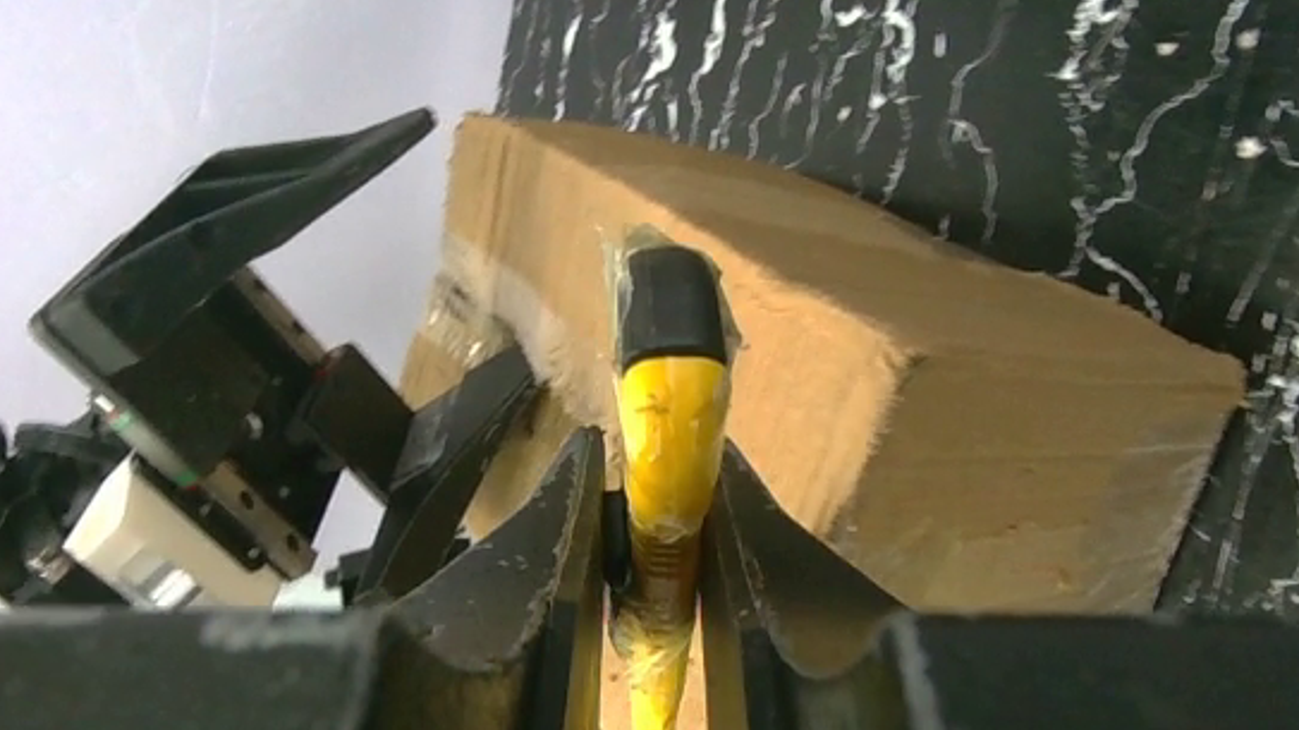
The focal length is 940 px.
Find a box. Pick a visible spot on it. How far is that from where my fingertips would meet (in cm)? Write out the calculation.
Where the fingertips would meet: pixel (653, 451), depth ≈ 14.9 cm
Box: pixel (993, 436), depth ≈ 21.9 cm
Ahead = object depth − fingertip depth = 21.9 − 14.9 = 7.0 cm
Right of the fingertips ≈ 7.9 cm
Down from the fingertips ≈ 0.6 cm
Straight-line distance = √(ahead² + right² + down²) = √(7.0² + 7.9² + 0.6²) = 10.6 cm
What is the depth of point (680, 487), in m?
0.101
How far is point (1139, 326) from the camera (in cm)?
30.3
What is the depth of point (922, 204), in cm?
41.2
